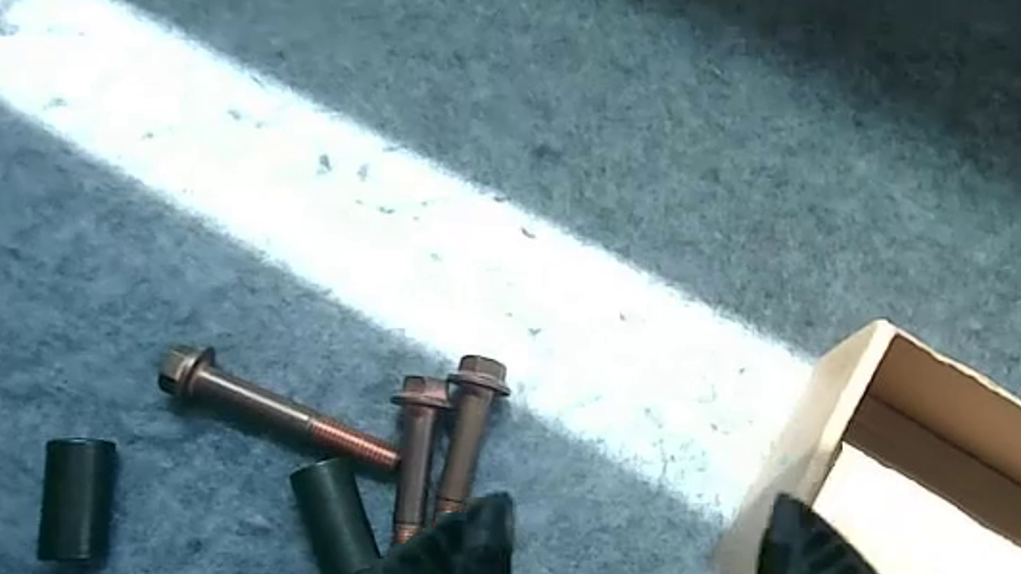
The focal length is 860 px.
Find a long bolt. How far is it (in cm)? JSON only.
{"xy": [189, 377], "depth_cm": 25.7}
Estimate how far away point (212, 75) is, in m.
0.295
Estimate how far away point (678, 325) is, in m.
0.296
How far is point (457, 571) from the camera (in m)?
0.111
